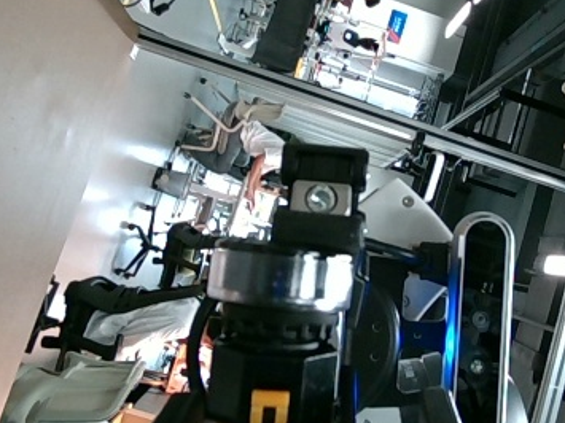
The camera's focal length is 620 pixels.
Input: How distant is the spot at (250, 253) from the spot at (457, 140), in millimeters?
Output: 1285 mm
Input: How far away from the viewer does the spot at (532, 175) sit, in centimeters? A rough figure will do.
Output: 134 cm
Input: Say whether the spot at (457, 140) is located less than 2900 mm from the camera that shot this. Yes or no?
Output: yes
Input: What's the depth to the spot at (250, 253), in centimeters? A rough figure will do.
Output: 13 cm
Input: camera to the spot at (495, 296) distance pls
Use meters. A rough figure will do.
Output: 0.27 m
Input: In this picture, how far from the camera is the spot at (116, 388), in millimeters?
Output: 2346 mm
